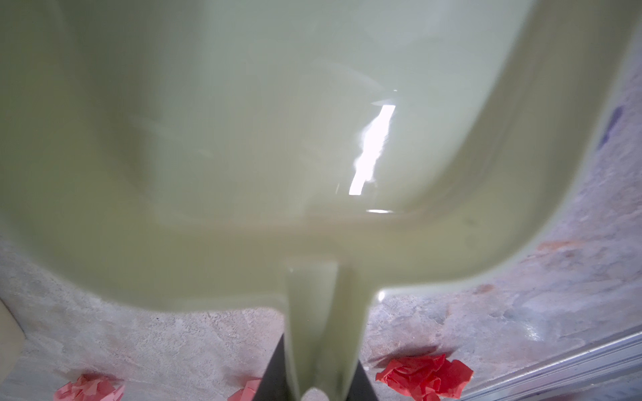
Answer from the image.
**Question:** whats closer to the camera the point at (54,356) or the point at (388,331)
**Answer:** The point at (388,331) is nearer.

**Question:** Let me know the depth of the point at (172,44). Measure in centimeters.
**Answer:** That's 6.8 cm.

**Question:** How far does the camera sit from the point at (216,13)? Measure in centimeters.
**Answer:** The depth is 6.3 cm.

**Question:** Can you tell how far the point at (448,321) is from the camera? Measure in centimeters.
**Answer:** Looks like 17.0 cm.

